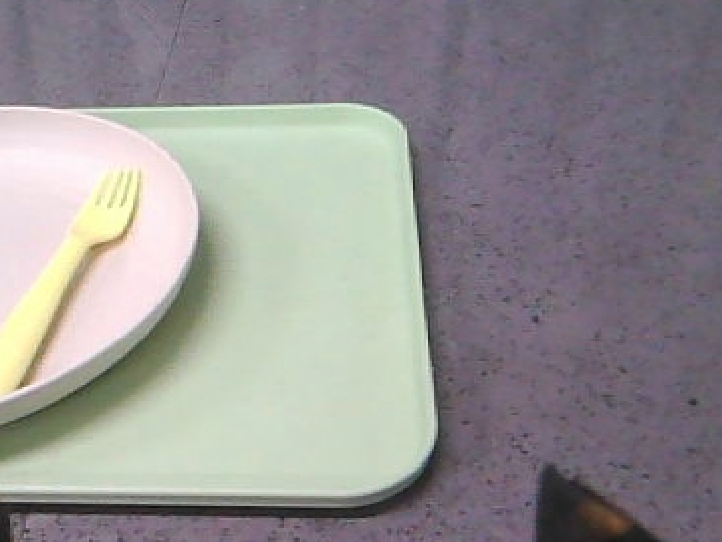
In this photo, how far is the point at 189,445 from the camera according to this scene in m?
0.347

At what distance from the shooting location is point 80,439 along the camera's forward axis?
347 millimetres

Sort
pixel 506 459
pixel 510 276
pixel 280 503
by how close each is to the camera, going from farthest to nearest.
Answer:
1. pixel 510 276
2. pixel 506 459
3. pixel 280 503

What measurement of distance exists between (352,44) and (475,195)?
0.181 metres

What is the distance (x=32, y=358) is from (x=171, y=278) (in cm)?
6.6

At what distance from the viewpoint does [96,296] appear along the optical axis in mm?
411

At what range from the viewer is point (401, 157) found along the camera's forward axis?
492mm

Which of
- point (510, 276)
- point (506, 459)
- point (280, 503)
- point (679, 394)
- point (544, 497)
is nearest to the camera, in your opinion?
point (544, 497)

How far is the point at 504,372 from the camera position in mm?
383

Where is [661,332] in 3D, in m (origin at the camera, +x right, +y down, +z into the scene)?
(0.117, 0.024, 0.402)

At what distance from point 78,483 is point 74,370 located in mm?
39

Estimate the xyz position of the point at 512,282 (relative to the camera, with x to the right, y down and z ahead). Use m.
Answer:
(0.064, 0.005, 0.426)

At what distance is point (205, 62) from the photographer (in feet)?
1.969

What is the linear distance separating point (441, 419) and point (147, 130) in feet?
0.835

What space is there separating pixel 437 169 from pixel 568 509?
1.310 feet

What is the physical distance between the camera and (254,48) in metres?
0.615

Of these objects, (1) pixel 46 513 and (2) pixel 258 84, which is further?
(2) pixel 258 84

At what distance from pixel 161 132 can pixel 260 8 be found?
17.6cm

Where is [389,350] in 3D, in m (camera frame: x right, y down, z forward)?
(0.011, 0.031, 0.388)

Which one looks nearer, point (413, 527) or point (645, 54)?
point (413, 527)

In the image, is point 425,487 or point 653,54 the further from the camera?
point 653,54

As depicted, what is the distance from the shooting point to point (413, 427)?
1.154 ft

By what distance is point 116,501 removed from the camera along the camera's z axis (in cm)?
32.1
